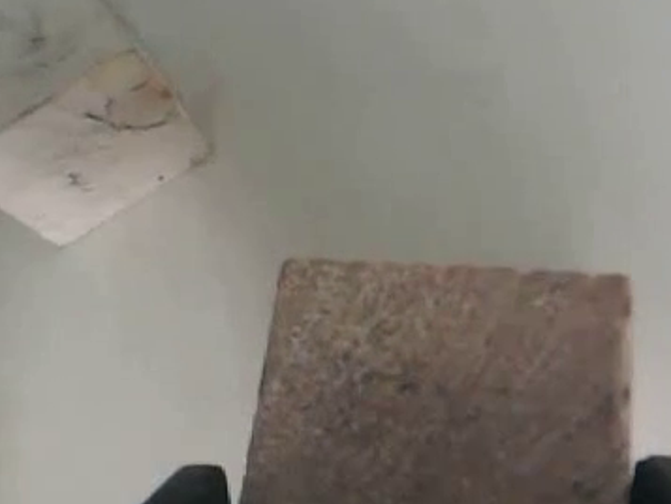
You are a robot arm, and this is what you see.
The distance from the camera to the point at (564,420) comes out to 0.106 m.
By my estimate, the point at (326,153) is 0.202 m from the camera.
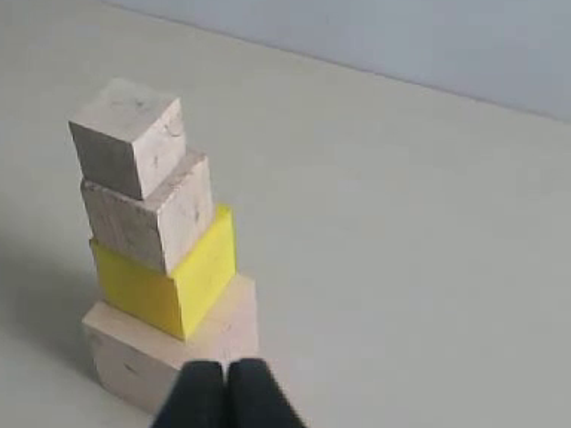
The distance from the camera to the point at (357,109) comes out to 0.723 m.
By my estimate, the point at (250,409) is 0.098 m from the camera.
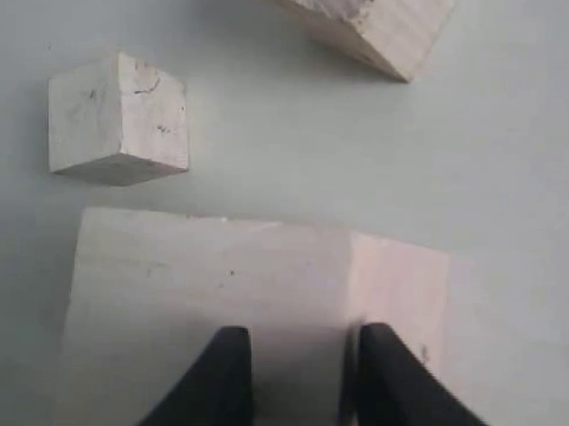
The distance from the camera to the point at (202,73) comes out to 0.248 m.
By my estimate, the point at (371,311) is 0.127 m from the camera.
